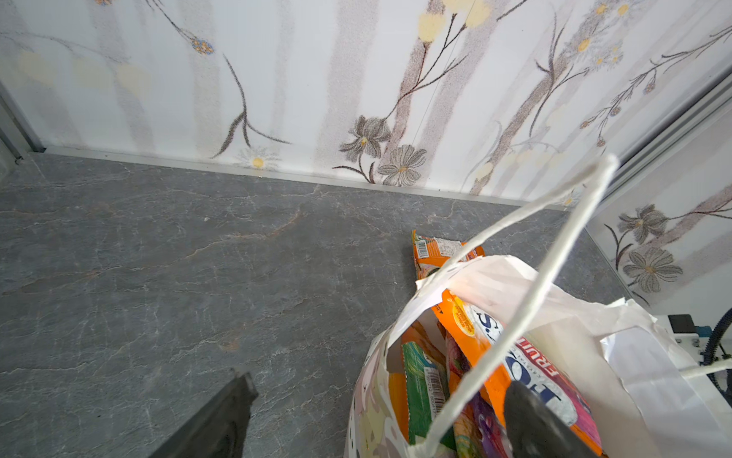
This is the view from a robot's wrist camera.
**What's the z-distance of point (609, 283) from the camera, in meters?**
The depth is 0.628 metres.

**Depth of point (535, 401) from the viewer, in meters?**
Close to 0.077 metres.

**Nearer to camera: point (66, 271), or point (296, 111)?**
The closer one is point (66, 271).

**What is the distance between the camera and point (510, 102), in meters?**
Point (510, 102) sits about 0.532 metres away.

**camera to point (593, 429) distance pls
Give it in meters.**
Roughly 0.175 metres.

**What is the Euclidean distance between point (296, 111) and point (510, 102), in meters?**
I get 0.398 metres.

